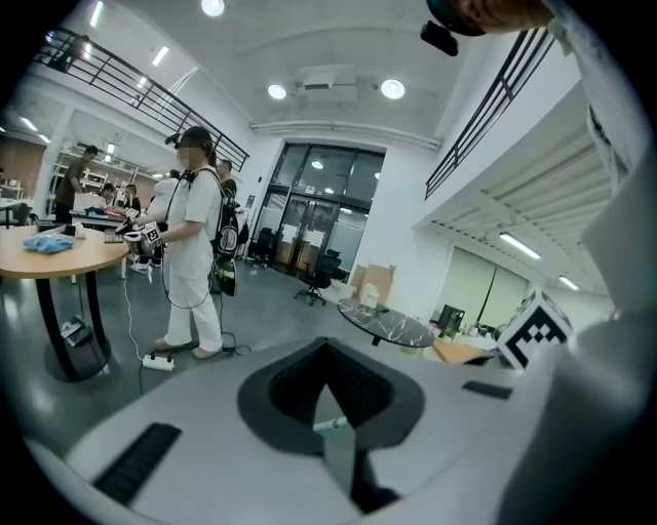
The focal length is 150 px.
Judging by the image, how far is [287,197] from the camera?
4241mm

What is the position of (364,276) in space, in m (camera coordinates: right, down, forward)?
(0.912, 0.341, 3.827)

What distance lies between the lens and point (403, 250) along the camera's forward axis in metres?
3.638

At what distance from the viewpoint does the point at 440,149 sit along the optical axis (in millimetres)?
2795

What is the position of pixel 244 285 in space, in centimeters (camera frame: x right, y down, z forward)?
(-151.0, 41.1, 257.8)

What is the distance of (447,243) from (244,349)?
4601 millimetres

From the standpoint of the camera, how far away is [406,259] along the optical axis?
3644 millimetres

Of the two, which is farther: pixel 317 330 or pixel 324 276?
pixel 324 276

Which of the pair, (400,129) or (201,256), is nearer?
(201,256)

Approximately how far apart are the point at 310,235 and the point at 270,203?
5.373 ft

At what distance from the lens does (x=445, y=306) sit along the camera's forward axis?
3239 mm

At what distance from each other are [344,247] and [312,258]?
0.937m

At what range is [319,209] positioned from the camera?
13.920 ft

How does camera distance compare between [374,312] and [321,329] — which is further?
[321,329]

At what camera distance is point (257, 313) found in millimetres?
1874

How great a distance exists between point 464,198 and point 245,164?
5.540 meters

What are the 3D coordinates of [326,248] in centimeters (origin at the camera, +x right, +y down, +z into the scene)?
(-4.8, -39.6, 427.1)

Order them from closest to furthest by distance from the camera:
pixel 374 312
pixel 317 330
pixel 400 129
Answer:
pixel 374 312
pixel 317 330
pixel 400 129

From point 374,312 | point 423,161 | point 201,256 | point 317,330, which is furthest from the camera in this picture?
point 423,161

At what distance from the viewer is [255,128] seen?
3563 millimetres

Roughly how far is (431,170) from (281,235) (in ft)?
14.822

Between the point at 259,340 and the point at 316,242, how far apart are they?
10.566 ft

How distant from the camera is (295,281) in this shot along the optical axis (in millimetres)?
4026
